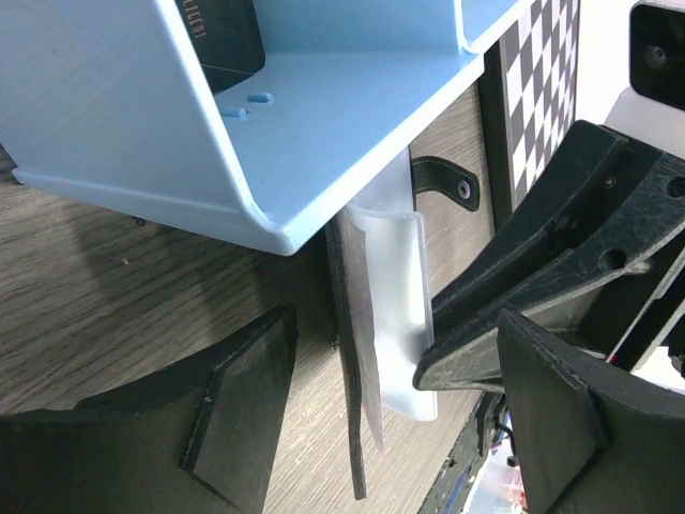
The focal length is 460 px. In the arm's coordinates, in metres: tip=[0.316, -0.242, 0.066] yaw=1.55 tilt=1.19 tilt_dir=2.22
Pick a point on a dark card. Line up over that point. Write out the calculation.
Dark card: pixel (218, 20)
Spot straight below the gripper: (269, 291)
Error right in the image ≈ -0.037 m
Error up in the image ≈ 0.082 m
Image right, in the arm's axes = (cos(yaw), sin(yaw)) = (cos(1.55), sin(1.55)) = (0.021, 1.000)
Image up, in the arm's axes = (-sin(yaw), cos(yaw)) = (-1.000, 0.021)
Move = error right × image right + error up × image up = -0.037 × (0.021, 1.000) + 0.082 × (-1.000, 0.021) = (-0.083, -0.035) m
Target = tip + move = (0.316, -0.242) + (-0.083, -0.035) = (0.233, -0.277) m
Distance to move = √((-0.083)² + (-0.035)²) = 0.090 m
Lined up already (within 0.02 m)? 0.090 ≥ 0.02, so no
